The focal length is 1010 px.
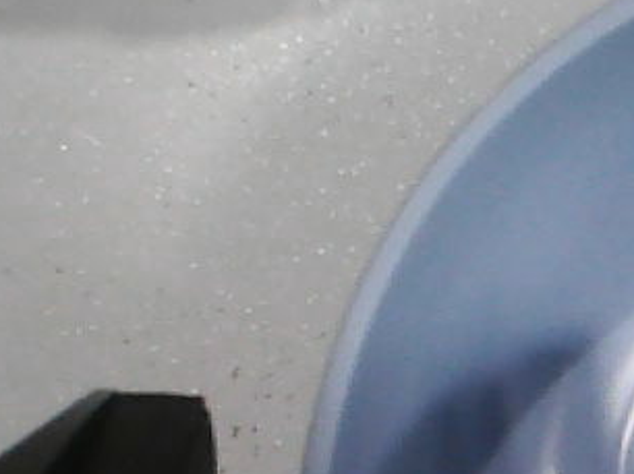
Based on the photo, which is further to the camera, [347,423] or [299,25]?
[299,25]

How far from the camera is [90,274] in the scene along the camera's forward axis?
17.1 cm

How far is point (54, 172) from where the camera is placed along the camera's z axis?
17.4cm

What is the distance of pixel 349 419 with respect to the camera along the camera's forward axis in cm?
10.9

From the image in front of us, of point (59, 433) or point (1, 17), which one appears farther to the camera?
point (1, 17)

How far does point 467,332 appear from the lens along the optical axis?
0.129 m

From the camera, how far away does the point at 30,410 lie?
170mm

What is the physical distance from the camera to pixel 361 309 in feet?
0.357

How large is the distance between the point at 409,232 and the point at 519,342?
0.040 metres

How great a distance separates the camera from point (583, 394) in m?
0.149

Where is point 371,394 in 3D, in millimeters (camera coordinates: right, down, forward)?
(6, 18, 113)

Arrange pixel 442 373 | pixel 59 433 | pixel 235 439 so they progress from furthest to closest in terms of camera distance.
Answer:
pixel 235 439, pixel 442 373, pixel 59 433

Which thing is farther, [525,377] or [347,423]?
[525,377]

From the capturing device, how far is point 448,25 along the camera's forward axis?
0.166 meters

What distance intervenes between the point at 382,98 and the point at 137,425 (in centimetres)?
7.9

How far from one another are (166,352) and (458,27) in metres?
0.071

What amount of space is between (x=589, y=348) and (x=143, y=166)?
0.078 metres

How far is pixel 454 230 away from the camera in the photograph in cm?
11.5

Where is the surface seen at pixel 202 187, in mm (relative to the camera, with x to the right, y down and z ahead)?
(-19, -8, 170)

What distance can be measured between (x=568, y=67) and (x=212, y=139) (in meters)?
0.078

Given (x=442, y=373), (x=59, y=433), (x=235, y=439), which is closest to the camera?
(x=59, y=433)

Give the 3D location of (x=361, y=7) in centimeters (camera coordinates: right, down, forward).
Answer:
(0.7, -3.8, 16.9)

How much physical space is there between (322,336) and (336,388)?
0.182 ft
